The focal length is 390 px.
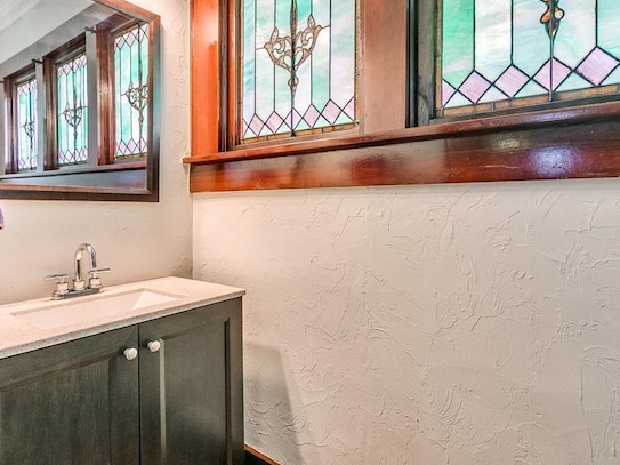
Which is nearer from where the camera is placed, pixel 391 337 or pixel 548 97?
pixel 548 97

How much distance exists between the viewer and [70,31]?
1293 mm

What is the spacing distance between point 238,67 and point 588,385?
151 centimetres

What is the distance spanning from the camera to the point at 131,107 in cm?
146

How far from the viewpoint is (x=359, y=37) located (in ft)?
3.94

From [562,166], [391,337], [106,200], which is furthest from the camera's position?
[106,200]

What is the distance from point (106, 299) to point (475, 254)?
114 centimetres

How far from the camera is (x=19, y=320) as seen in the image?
102 cm

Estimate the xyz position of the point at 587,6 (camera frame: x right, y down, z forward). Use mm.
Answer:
(628, -512, 860)

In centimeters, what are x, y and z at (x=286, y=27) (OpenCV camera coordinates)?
(-9, -74, 139)

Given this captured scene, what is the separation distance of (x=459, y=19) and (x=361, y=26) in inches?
11.7

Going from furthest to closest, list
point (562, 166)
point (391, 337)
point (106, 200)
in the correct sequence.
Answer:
point (106, 200), point (391, 337), point (562, 166)

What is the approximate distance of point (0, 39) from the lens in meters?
1.13

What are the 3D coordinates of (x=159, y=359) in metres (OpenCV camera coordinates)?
(-0.41, 0.34, 1.08)

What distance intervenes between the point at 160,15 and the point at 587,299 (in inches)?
66.1

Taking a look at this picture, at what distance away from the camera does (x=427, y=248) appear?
1048 millimetres

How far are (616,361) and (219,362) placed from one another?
40.6 inches

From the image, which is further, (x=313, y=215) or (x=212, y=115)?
(x=212, y=115)

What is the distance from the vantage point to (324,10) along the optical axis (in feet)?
4.23

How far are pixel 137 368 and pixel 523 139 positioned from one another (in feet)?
3.62

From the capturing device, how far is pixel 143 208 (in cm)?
151

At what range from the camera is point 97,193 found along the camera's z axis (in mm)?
1371

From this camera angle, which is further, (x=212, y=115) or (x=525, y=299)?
(x=212, y=115)
